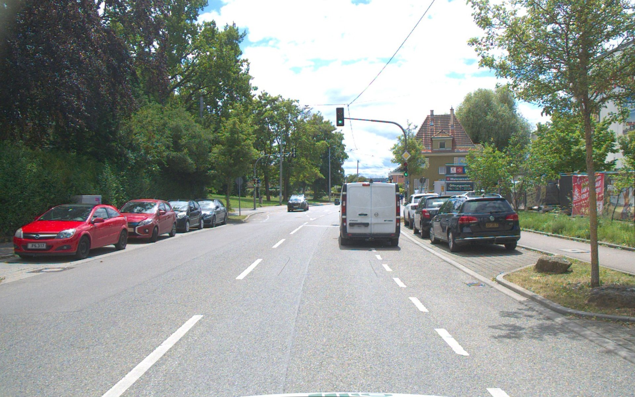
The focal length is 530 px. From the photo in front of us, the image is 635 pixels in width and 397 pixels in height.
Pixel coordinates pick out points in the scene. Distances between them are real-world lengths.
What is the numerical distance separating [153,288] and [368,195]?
8531mm

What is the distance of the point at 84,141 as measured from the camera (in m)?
26.5

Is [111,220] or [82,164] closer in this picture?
[111,220]

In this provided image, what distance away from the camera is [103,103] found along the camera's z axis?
26.5 m

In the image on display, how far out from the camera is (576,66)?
344 inches

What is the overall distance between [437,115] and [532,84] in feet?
235

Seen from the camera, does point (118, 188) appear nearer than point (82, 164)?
No

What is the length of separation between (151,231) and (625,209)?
63.8 feet

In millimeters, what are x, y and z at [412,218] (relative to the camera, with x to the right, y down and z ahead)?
(4210, 1044, 25049)

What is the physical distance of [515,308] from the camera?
758cm

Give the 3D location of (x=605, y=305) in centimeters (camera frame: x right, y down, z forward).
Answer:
(370, 137, 699)

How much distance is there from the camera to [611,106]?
872 cm

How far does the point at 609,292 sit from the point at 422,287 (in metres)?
3.00

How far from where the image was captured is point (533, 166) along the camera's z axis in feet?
80.1

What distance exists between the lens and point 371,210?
633 inches

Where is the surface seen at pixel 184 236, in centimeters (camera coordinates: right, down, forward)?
(-587, 164, 2269)

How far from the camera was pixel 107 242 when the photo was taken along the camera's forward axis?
51.7 ft

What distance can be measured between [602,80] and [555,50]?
1.18 m

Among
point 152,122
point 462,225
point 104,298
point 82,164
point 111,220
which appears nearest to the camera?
point 104,298

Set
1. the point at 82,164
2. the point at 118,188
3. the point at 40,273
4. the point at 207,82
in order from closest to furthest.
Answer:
the point at 40,273, the point at 82,164, the point at 118,188, the point at 207,82

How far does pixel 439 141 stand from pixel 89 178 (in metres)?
56.7

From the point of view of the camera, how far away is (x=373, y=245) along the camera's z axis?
1709cm

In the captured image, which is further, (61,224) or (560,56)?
(61,224)
